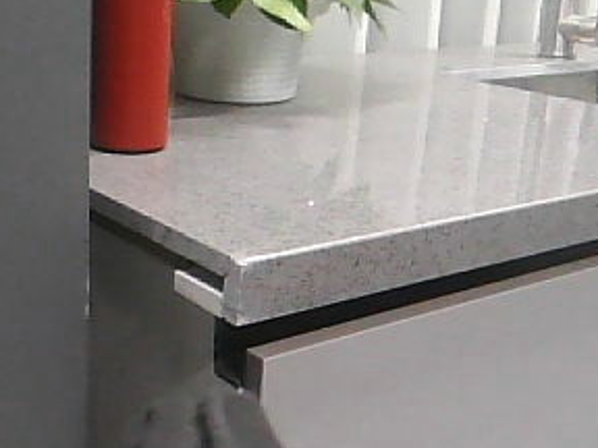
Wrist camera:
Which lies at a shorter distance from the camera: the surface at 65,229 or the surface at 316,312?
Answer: The surface at 65,229.
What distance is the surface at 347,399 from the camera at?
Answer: Roughly 75.0 centimetres.
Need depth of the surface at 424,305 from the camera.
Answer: Roughly 79.5 centimetres.
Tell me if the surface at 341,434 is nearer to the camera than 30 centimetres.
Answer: No.
